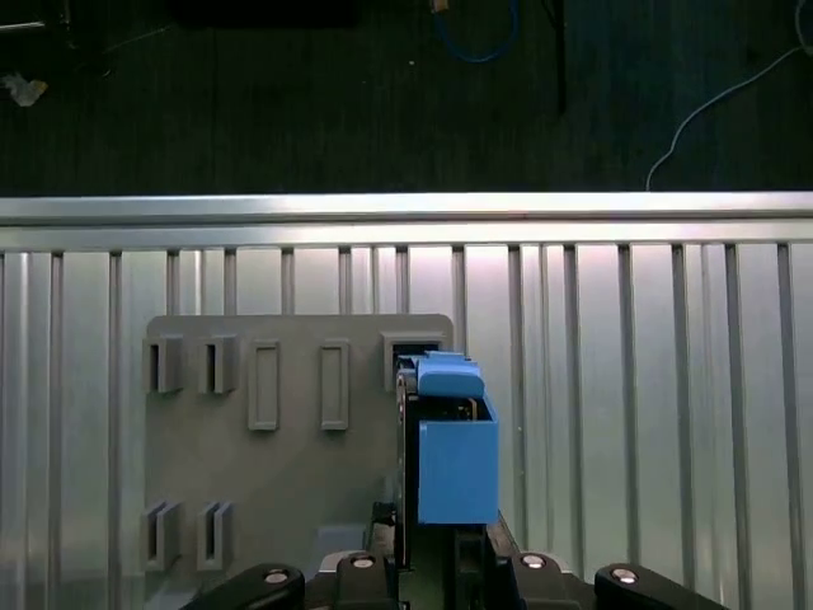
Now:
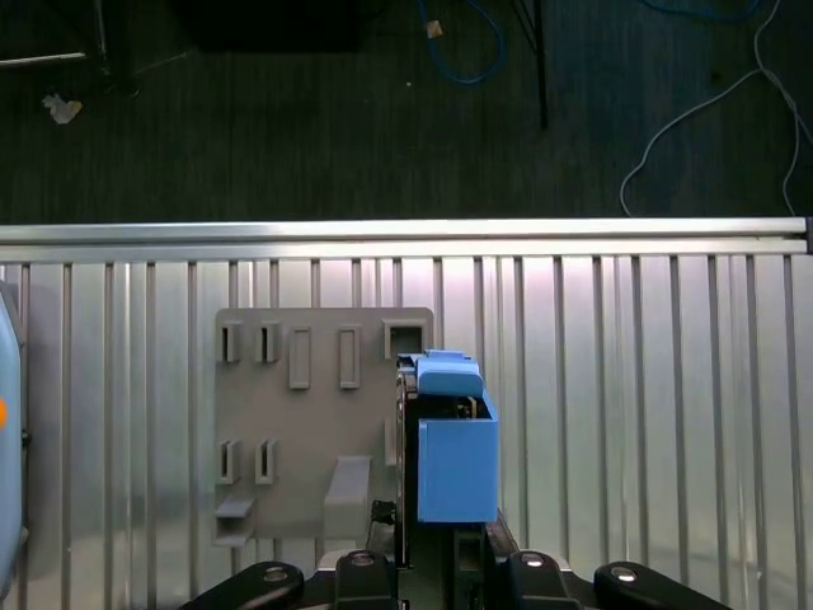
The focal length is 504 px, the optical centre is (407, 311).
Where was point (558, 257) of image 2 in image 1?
[623, 245]
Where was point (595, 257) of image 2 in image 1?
[673, 245]
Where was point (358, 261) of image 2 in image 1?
[348, 250]
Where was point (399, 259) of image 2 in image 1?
[405, 248]
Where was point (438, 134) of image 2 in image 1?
[445, 118]
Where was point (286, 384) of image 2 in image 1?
[244, 424]
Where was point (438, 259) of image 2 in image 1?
[459, 248]
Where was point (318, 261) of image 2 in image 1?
[291, 249]
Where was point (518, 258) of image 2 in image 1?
[569, 246]
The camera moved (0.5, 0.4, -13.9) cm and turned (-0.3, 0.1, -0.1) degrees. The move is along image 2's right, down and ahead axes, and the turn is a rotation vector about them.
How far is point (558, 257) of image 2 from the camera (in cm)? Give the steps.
In image 1: (623, 245)
Lens distortion: small
Without the rotation = (623, 245) rotated by (0.3, -0.1, 0.1) degrees = (622, 243)
Parallax in x = 622 - 558 = 64 px
Pixels from centre = 622 - 407 = 215 px
Depth = (focal length * move right - pixels from centre * move ahead) / parallax = (504 * 0.5 - 215 * (-13.9)) / 64 = (252 - (-2988.5)) / 64 = 3240.5 / 64 = 50.6 cm
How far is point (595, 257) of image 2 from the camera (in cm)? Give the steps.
In image 1: (673, 245)
Lens distortion: small
Without the rotation = (673, 245) rotated by (0.3, -0.1, 0.1) degrees = (672, 243)
Parallax in x = 672 - 595 = 77 px
Pixels from centre = 672 - 407 = 265 px
Depth = (focal length * move right - pixels from centre * move ahead) / parallax = (504 * 0.5 - 265 * (-13.9)) / 77 = (252 - (-3683.5)) / 77 = 3935.5 / 77 = 51.1 cm
